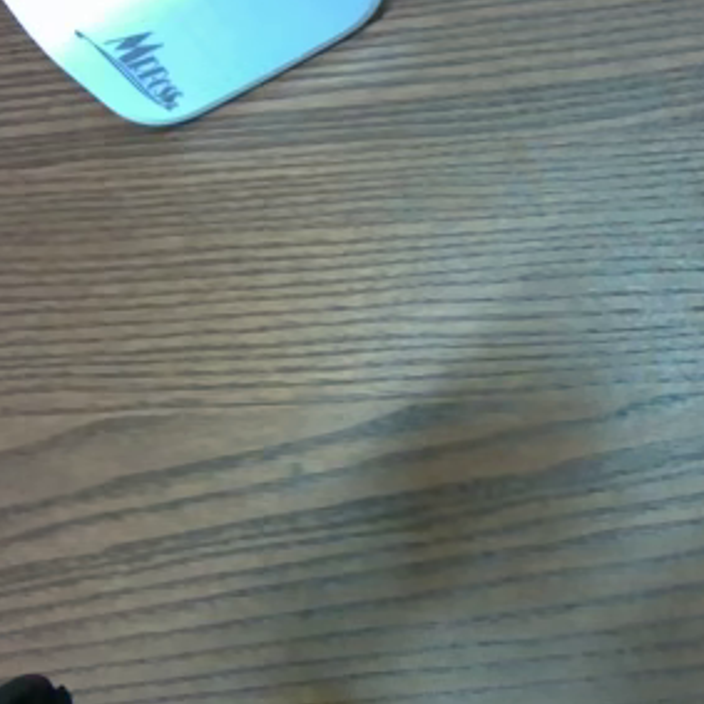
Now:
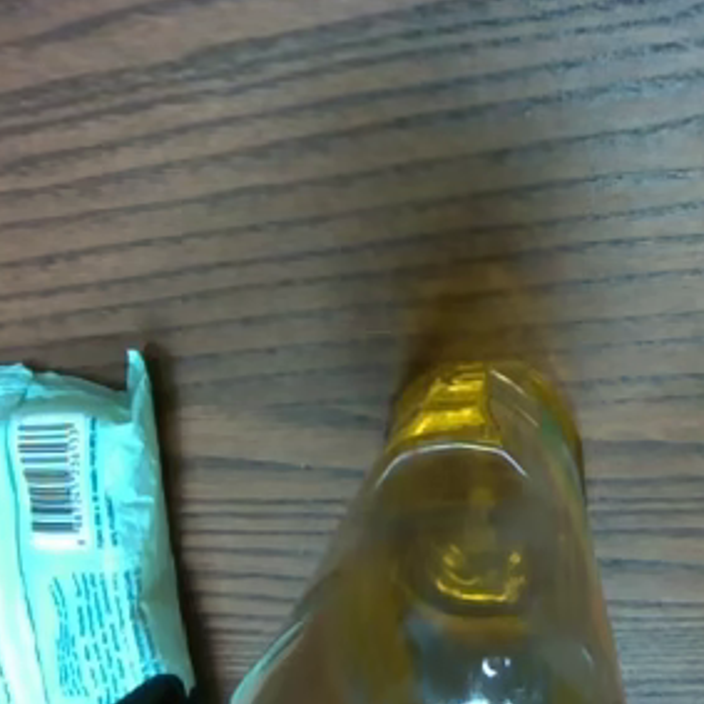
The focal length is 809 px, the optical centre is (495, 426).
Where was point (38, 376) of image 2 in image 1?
out of view
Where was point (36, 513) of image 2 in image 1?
out of view
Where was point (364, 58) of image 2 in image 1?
[218, 552]
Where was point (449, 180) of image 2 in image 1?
[274, 630]
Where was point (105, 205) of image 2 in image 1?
[43, 645]
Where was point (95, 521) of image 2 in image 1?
out of view
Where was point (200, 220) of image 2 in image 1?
[106, 656]
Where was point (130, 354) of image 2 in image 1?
out of view
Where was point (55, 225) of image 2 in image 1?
[8, 658]
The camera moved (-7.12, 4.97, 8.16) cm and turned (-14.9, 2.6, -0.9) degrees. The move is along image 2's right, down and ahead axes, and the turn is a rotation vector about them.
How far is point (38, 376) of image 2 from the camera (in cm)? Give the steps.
In image 1: out of view, so can't triangulate
Estimated depth ≈ 18.3 cm
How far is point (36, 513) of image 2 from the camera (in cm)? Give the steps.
In image 1: out of view, so can't triangulate
Estimated depth ≈ 17.3 cm
